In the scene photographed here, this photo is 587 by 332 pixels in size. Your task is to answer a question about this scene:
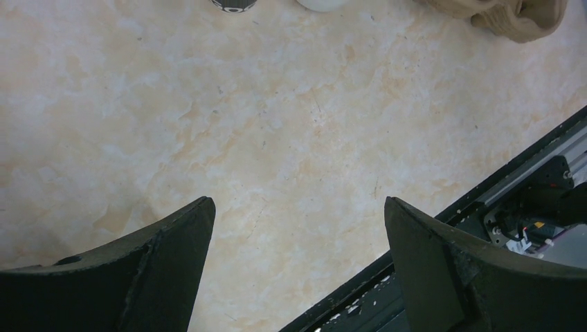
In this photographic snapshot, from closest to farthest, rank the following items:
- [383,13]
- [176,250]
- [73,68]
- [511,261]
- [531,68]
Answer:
[511,261]
[176,250]
[73,68]
[383,13]
[531,68]

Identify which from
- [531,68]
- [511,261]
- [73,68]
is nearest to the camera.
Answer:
[511,261]

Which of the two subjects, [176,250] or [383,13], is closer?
[176,250]

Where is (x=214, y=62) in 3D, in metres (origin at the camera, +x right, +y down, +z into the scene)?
(-0.098, -0.120, 0.346)

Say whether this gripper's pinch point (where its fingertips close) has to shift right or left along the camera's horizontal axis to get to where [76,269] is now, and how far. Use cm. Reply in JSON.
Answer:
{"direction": "left", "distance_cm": 4.7}

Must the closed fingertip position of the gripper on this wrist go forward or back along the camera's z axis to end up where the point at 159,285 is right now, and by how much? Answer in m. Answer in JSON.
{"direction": "back", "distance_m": 0.058}

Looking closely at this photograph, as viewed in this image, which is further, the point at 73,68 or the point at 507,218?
the point at 507,218

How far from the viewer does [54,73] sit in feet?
0.995

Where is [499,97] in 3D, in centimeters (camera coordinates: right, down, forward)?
(32.0, -10.9, 47.2)

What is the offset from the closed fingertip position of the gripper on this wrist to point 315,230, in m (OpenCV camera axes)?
(0.023, 0.068, 0.257)

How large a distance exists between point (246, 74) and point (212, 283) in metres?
0.262

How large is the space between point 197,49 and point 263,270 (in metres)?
0.283

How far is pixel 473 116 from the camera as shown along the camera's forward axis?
461 millimetres

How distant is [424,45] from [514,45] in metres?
0.171

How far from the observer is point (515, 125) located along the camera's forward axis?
0.488 m

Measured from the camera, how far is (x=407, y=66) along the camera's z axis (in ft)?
1.373

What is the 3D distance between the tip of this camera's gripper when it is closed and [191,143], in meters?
0.240

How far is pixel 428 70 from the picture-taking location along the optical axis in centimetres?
42.9

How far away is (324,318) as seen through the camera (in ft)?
1.400

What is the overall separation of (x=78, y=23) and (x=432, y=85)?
17.42 inches

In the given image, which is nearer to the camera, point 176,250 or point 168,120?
point 176,250

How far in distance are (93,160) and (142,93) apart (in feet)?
0.295

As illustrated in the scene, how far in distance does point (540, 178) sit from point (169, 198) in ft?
1.918

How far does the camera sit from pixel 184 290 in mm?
111

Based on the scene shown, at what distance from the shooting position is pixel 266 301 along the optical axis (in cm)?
39.7

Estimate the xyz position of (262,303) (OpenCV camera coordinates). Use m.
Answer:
(-0.048, 0.182, 0.396)

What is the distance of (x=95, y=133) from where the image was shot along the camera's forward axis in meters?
0.320
